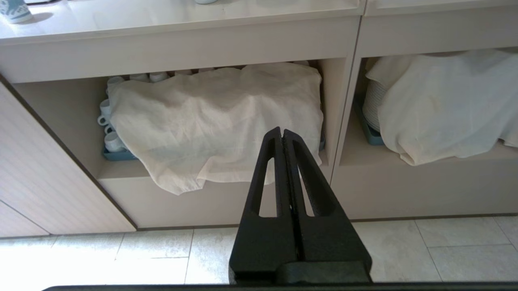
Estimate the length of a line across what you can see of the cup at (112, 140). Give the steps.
Physical size: about 7.4 cm
Edge pixels: (108, 133), (118, 151)
Size in pixels = sqrt((118 - 108)^2 + (151 - 133)^2) = 21 px
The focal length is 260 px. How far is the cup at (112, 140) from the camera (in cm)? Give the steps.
Depth = focal length * physical size / size in pixels = 260 * 7.4 / 21 = 91.6 cm
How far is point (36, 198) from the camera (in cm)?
95.9
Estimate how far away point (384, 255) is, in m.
1.041
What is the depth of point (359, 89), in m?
1.013
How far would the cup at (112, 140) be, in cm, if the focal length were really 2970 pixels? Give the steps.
Depth = focal length * physical size / size in pixels = 2970 * 7.4 / 21 = 1046.6 cm
